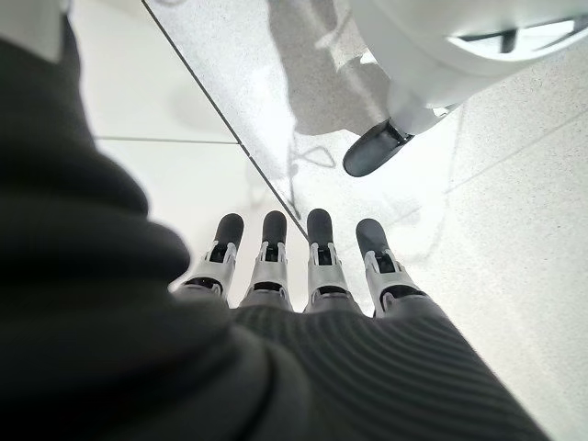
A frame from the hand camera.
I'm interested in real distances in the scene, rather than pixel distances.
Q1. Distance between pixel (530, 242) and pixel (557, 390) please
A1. 32.5 cm

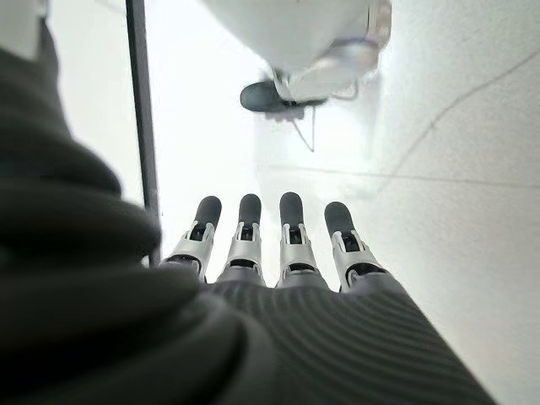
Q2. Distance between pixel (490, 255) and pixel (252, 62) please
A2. 66.2 cm

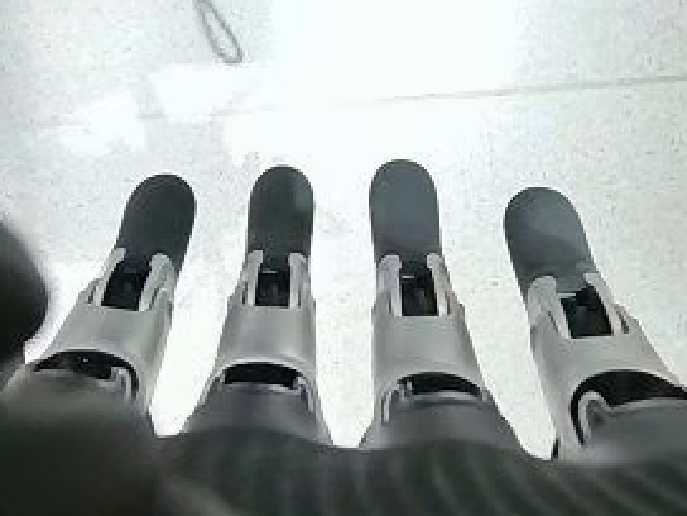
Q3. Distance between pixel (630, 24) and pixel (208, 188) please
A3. 33.4 cm

